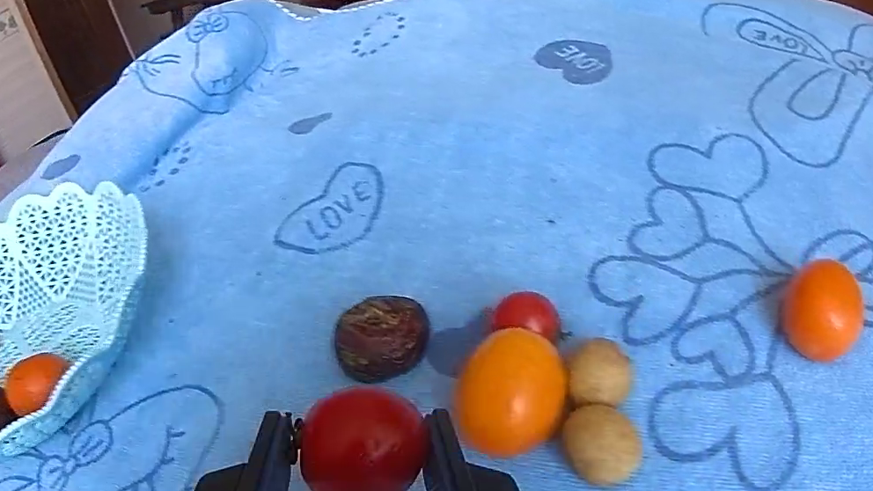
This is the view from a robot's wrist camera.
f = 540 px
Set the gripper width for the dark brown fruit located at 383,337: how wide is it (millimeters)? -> Somewhere near 40 mm.
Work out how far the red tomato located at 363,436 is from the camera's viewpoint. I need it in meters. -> The depth is 0.107 m.
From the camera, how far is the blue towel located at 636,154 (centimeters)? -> About 27.0 cm from the camera.
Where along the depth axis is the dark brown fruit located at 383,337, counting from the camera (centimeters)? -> 21.1 cm from the camera.
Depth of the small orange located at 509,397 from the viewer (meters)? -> The depth is 0.166 m.
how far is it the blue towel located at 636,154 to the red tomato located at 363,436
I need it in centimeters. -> Close to 25.0 cm.
